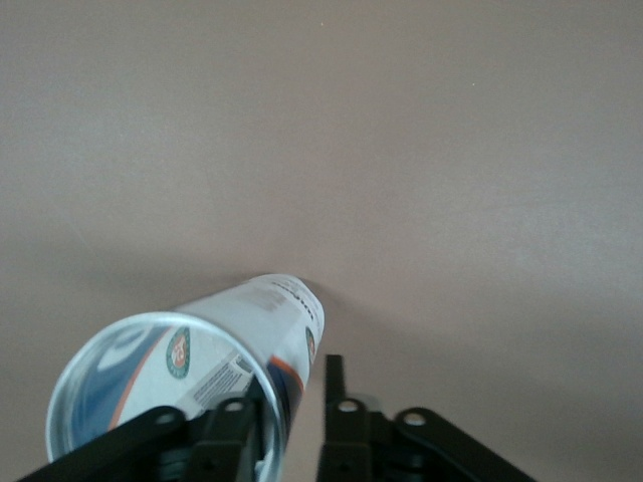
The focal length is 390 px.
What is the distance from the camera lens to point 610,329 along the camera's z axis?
0.309 meters

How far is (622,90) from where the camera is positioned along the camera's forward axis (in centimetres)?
30.7

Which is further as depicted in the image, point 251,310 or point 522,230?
point 522,230

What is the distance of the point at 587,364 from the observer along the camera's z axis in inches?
12.23

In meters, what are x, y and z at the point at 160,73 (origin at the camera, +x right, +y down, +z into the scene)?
(-0.139, -0.145, 0.326)

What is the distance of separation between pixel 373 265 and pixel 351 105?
13.2 cm

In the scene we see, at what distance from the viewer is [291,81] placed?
0.320 metres

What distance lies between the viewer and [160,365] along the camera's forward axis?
190mm

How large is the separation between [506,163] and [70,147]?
1.199 ft

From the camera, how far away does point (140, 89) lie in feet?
1.074

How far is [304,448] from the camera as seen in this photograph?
0.323 m

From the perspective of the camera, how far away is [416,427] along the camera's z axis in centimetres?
10.7

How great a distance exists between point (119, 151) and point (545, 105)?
1.161ft

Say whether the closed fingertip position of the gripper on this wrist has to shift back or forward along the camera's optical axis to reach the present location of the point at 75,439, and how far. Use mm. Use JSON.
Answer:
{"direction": "back", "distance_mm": 18}

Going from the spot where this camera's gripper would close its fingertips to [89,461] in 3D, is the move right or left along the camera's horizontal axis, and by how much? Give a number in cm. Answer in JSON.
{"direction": "left", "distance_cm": 4.6}

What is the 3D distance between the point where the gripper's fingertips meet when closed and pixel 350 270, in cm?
16.4

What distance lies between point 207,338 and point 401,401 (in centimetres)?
17.9

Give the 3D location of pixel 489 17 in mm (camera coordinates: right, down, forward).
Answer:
(133, -184, 311)

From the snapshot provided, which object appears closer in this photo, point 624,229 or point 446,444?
point 446,444

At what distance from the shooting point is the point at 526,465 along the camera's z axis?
314 millimetres

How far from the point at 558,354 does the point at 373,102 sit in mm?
253

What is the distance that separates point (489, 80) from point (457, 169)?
0.076m

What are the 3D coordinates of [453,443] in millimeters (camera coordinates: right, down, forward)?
(33, 51, 100)

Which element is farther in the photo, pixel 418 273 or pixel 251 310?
pixel 418 273

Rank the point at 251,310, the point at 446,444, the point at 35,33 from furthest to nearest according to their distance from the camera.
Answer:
the point at 35,33
the point at 251,310
the point at 446,444

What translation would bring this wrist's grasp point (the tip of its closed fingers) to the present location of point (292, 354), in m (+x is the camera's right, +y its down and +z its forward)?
(-0.004, -0.013, 0.009)

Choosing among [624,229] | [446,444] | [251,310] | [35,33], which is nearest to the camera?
[446,444]
